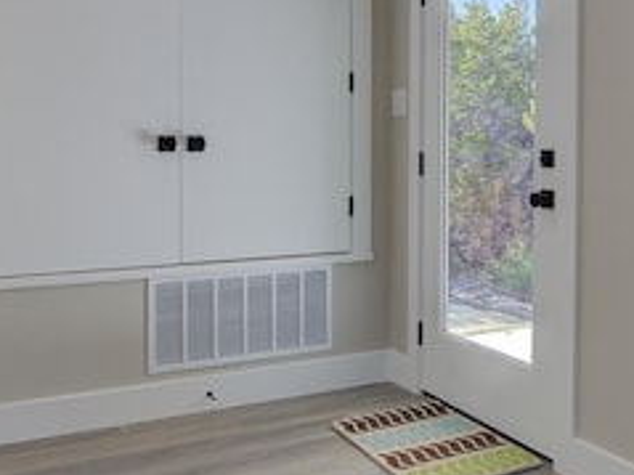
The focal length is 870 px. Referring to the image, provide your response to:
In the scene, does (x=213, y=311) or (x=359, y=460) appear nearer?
(x=359, y=460)

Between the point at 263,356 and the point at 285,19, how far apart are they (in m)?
1.46

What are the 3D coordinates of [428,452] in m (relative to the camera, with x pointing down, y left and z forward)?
(0.78, -0.41, 3.13)

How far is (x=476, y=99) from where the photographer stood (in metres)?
3.35

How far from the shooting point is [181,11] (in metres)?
3.58

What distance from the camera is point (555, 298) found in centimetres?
288

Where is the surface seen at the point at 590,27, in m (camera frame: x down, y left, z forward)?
(-0.67, -0.88, 2.67)

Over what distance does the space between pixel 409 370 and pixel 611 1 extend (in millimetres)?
1959

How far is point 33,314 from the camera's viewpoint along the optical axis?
11.5 ft

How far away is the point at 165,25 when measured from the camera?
3.56 metres

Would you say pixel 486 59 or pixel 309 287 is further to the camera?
pixel 309 287

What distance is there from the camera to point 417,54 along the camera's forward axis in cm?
371

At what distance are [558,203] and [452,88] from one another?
2.91ft

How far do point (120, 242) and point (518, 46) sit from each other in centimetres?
173

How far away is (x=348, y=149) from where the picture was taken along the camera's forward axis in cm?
394

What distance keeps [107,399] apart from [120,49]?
138 cm

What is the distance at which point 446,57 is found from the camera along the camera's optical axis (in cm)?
354

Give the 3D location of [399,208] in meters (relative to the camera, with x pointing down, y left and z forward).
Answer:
(-0.14, -0.39, 3.98)

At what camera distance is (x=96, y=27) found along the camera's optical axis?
3.45 meters

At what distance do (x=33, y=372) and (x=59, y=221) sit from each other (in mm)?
586

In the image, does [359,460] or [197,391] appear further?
[197,391]
